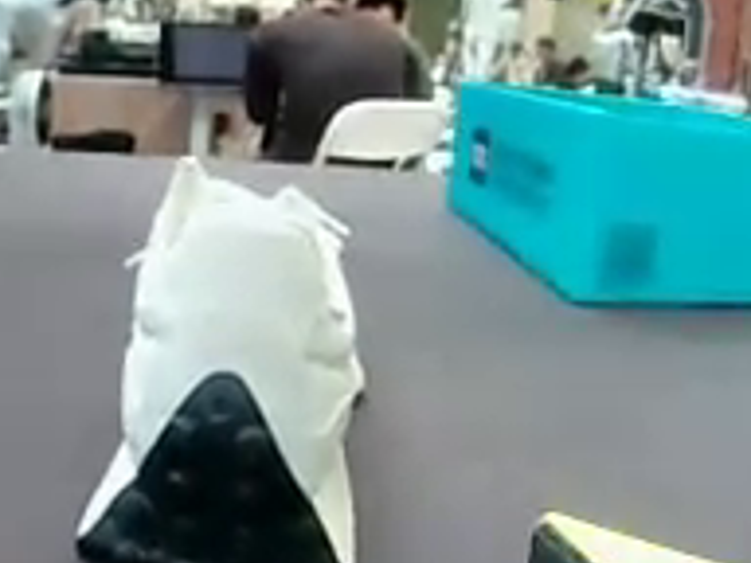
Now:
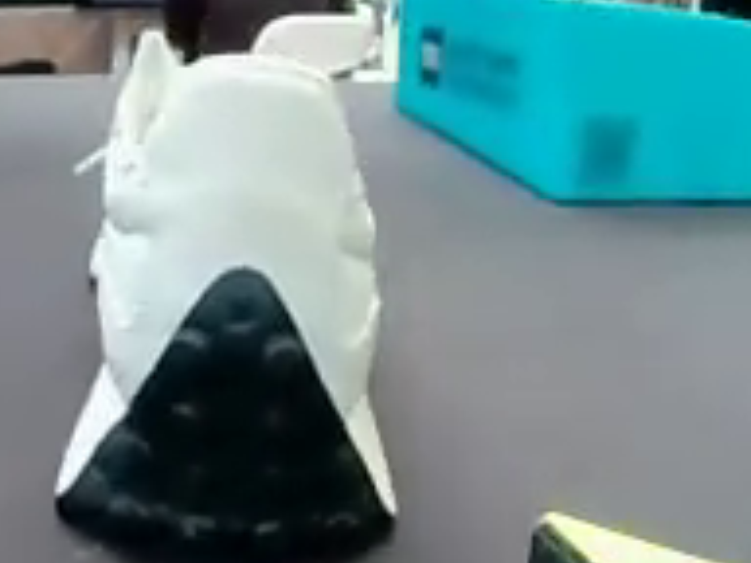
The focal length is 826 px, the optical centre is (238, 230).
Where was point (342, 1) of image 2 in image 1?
[418, 85]
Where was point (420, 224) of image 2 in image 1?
[441, 323]
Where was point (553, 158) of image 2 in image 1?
[578, 261]
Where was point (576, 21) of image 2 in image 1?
[608, 130]
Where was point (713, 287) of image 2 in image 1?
[709, 390]
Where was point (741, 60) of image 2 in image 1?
out of view
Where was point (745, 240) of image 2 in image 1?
out of view
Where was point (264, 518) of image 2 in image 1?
out of view
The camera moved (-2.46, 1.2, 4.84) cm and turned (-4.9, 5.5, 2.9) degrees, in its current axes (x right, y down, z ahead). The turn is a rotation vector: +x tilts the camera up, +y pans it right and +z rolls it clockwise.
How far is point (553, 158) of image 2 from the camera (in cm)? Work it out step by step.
Same point in image 1: (578, 261)
Lens distortion: too large to triangulate
Depth by eye ≈ 54.1 cm
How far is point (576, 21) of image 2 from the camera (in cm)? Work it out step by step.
Same point in image 1: (608, 130)
Lens distortion: too large to triangulate
Depth by eye ≈ 50.2 cm
